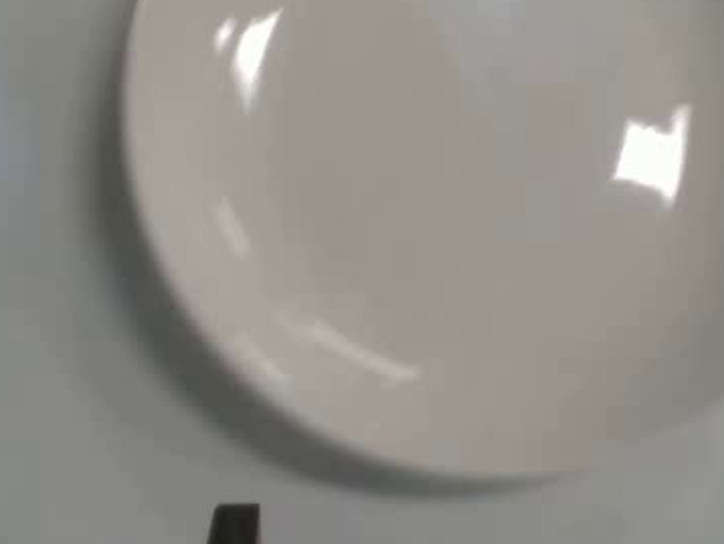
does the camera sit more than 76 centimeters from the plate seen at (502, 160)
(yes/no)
no
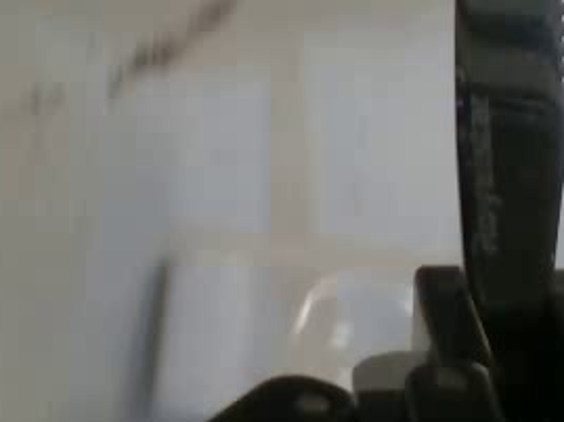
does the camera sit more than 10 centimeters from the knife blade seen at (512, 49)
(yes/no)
yes
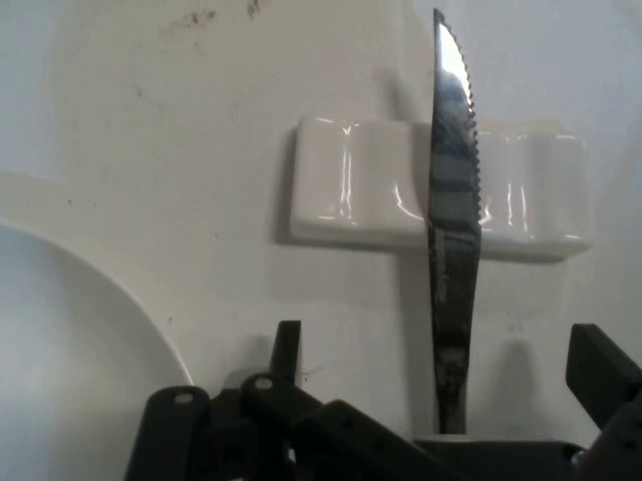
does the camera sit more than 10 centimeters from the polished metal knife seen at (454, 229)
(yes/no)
yes
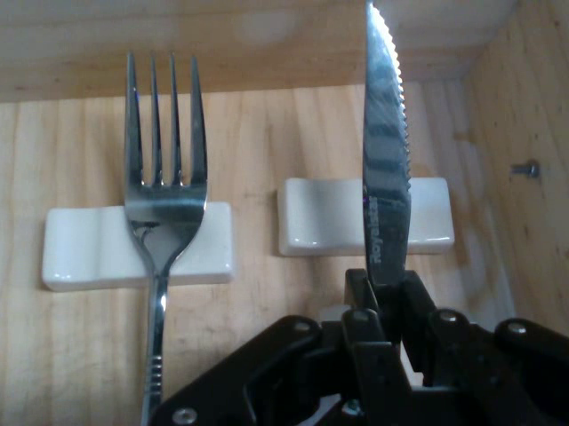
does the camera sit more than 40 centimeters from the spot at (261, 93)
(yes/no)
no
